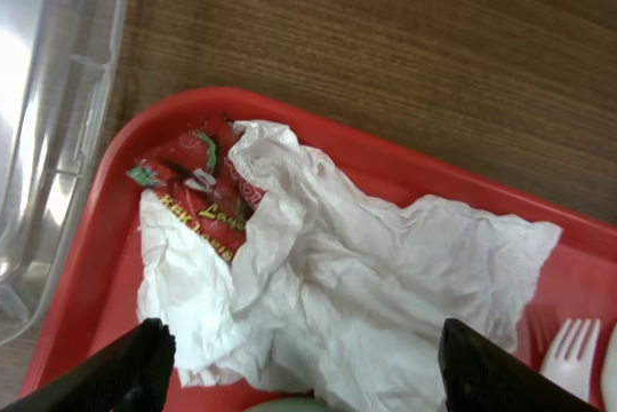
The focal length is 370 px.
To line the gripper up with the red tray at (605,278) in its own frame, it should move 15.7 cm to the right and 4.6 cm down.
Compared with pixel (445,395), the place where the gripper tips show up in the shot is higher.
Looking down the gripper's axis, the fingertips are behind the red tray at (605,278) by 8.6 cm.
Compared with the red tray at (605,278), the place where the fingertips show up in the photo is lower.
